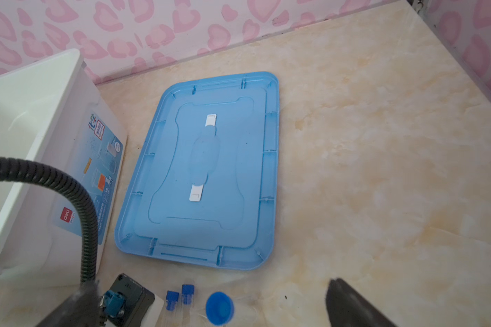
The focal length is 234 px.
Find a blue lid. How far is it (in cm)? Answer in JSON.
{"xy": [206, 174], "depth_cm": 37.8}
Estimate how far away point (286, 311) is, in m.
0.263
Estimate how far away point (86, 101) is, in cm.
36.9
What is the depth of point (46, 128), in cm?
27.7
